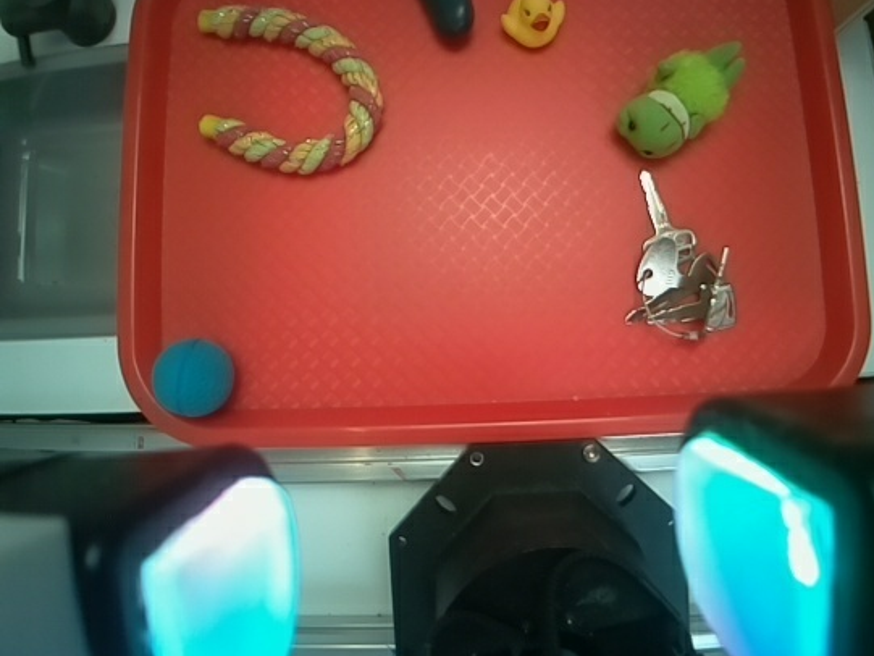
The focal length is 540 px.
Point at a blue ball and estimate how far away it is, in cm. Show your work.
Location: (194, 377)
Edge pixels: (152, 378), (233, 378)
Apparent span = 233 - 152 = 81 px
True span ≈ 4.2 cm
Distance from the camera = focal length * true span / apparent span = 540 * 4.2 / 81 = 28.0 cm
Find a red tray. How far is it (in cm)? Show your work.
Location: (487, 377)
Edge pixels: (123, 188), (850, 164)
Apparent span = sqrt((850 - 123)^2 + (188 - 164)^2) = 727 px
True span ≈ 41.2 cm
Distance from the camera = focal length * true span / apparent span = 540 * 41.2 / 727 = 30.6 cm
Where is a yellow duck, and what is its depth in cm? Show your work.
Location: (533, 18)
Edge pixels: (510, 6), (556, 32)
Apparent span = sqrt((556 - 510)^2 + (32 - 6)^2) = 53 px
True span ≈ 3.1 cm
Distance from the camera = focal length * true span / apparent span = 540 * 3.1 / 53 = 31.6 cm
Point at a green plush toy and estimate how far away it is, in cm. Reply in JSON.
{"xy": [676, 100], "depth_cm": 27.5}
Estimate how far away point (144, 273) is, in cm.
28.9
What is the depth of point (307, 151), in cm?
28.4
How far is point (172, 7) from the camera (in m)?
0.307
